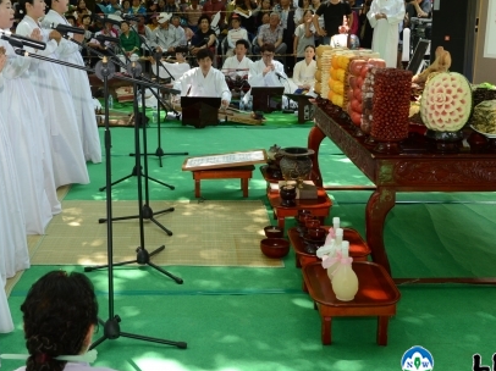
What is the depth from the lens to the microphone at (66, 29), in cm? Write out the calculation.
Edges: (46, 26), (85, 30)
Actual span across the view: about 20.0 cm
Span in pixels = sqrt((85 - 46)^2 + (30 - 26)^2) = 39 px
Focal length: about 770 px
Depth = focal length * actual span / span in pixels = 770 * 20.0 / 39 = 394.9 cm
